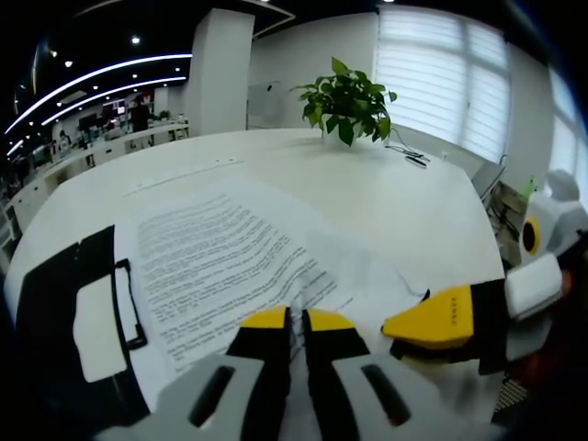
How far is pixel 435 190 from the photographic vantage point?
16.46 inches

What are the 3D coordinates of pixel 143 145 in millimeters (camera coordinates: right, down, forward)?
(-3404, -1655, 3070)

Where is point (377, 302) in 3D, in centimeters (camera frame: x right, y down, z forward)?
(5.8, 6.0, 12.1)

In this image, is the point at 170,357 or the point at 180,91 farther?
the point at 180,91

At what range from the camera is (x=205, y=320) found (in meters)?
0.103

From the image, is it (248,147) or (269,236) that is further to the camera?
(248,147)

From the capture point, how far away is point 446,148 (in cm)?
152.5

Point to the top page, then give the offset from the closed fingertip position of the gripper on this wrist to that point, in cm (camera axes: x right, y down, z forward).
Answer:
(221, 258), offset (-6.7, -2.6, 3.8)

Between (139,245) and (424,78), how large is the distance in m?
2.541

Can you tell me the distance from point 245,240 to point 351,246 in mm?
99

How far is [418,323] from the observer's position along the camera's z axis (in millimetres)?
74

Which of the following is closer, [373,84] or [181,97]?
[373,84]

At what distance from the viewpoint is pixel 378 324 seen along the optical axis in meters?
0.106

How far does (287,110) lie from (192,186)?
3.009 m

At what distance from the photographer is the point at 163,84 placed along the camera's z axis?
13.301 ft

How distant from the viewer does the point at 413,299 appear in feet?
0.391

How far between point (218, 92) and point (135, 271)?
2778 millimetres

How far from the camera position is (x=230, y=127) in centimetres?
248.0
